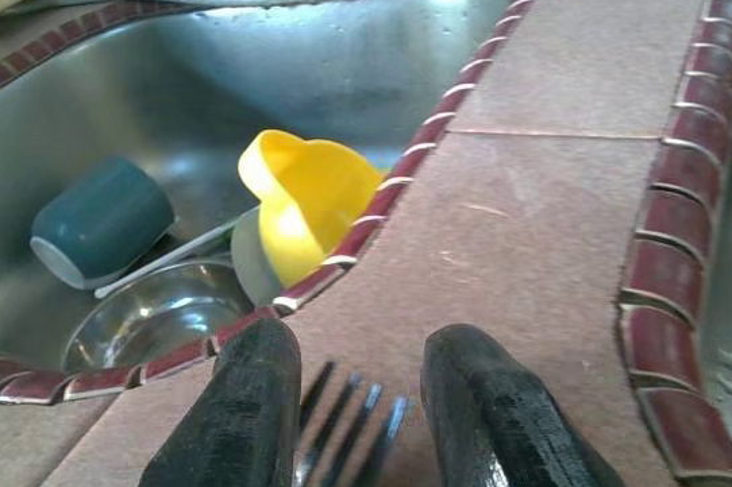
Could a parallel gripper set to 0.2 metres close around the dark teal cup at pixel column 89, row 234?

yes

